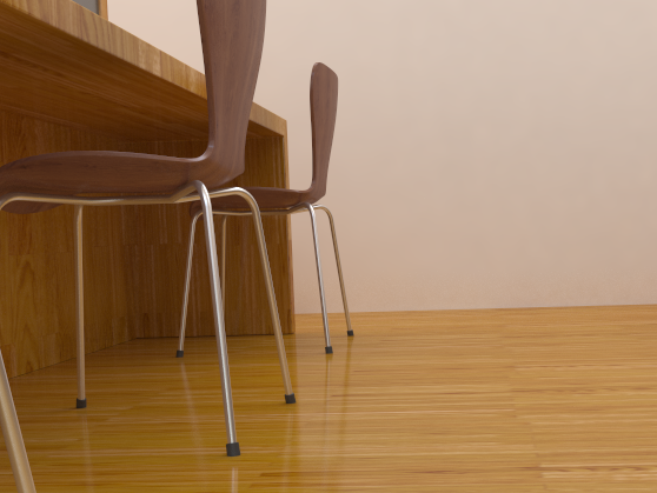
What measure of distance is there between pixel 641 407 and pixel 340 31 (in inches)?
95.0

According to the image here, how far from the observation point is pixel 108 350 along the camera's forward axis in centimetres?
275

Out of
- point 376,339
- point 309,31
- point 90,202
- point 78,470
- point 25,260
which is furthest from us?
point 309,31

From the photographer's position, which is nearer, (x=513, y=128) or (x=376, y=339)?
(x=376, y=339)

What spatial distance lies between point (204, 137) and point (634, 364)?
1411mm

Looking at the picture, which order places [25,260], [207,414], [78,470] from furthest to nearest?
[25,260] > [207,414] > [78,470]

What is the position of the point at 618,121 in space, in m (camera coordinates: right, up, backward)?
(1.00, 0.43, -3.57)

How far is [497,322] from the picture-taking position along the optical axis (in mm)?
3078

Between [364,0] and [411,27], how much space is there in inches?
7.4

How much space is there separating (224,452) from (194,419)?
273 millimetres

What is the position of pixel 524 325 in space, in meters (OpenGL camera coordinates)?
(0.56, -0.23, -2.97)

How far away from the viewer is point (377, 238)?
12.1 ft

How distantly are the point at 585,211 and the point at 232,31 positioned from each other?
7.76 ft

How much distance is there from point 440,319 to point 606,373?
136cm

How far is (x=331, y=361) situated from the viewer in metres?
2.30

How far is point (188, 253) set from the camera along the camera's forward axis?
2546 mm

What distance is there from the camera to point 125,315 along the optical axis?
2957 mm

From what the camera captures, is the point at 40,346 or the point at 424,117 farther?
the point at 424,117

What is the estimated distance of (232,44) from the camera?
148cm

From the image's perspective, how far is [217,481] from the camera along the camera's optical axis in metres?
1.21

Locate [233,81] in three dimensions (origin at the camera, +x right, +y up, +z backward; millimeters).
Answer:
(-132, 231, -1511)

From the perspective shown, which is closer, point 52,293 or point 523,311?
point 52,293

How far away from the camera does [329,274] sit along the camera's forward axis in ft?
12.2
